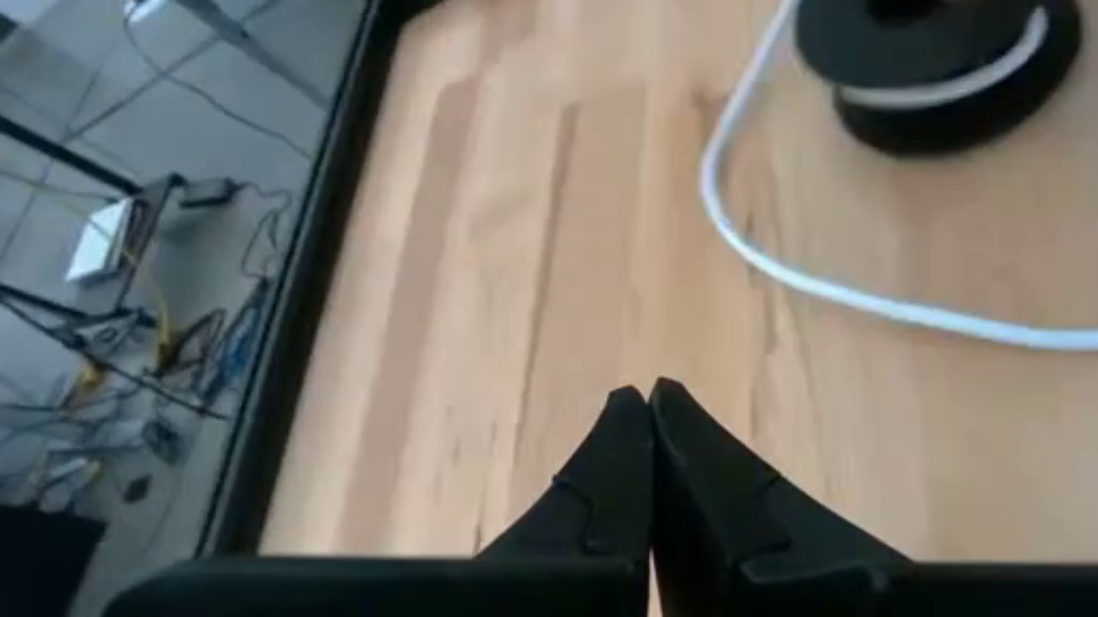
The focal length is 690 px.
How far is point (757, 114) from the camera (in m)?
0.242
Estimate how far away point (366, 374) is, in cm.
30.7
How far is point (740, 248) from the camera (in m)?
0.221
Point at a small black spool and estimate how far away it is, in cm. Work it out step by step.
Position in the image: (885, 39)
Edge pixels: (800, 48), (1079, 35)
Apparent size = √((1079 − 800)² + (48 − 35)²) = 279 px
True size ≈ 7.5 cm
Depth = focal length × true size ÷ apparent size = 690 × 7.5 ÷ 279 = 18.5 cm
